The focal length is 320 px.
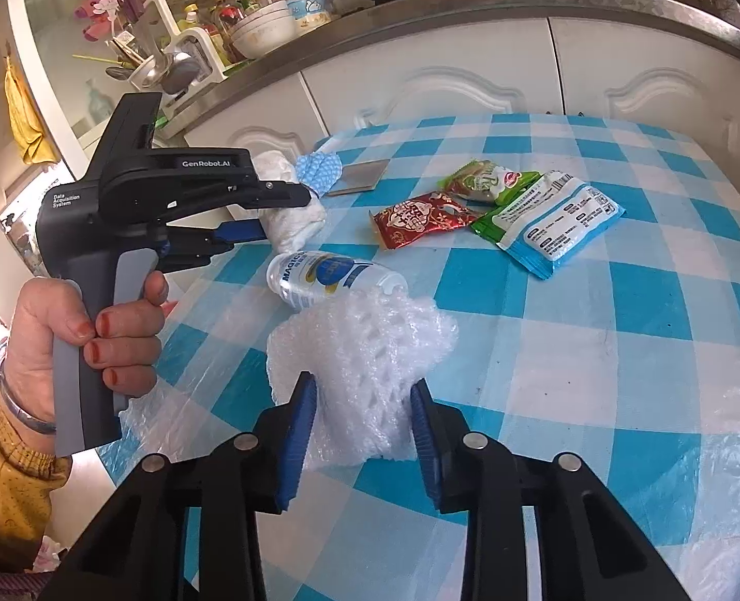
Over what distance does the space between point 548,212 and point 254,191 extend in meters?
0.196

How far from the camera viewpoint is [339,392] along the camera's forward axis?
119mm

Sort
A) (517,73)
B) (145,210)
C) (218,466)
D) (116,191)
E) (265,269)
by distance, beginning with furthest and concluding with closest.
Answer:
(517,73), (265,269), (145,210), (116,191), (218,466)

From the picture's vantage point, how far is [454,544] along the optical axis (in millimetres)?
100

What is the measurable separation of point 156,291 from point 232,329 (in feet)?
0.322

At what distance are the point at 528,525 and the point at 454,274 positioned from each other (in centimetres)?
15.4

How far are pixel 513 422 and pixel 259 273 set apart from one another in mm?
238

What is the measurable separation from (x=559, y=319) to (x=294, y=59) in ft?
1.745

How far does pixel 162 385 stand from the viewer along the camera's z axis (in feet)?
0.720

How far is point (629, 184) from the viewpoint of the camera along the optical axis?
208mm

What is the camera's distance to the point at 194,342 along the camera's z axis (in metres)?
0.242

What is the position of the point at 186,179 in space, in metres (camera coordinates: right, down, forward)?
(-0.091, -0.060, 0.131)

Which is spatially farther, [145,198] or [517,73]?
[517,73]

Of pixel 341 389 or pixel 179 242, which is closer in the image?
pixel 341 389

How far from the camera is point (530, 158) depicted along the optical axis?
0.910 feet

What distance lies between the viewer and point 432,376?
0.523 ft

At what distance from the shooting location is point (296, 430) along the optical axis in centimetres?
8.8

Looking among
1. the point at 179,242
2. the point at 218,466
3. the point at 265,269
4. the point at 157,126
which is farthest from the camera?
the point at 157,126

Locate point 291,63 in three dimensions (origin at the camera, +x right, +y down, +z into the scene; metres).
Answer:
(-0.130, -0.397, 0.415)

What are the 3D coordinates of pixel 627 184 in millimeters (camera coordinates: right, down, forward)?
(238, -107, 208)

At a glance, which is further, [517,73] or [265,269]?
[517,73]

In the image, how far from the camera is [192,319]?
267 mm

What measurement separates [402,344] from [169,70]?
0.688 meters
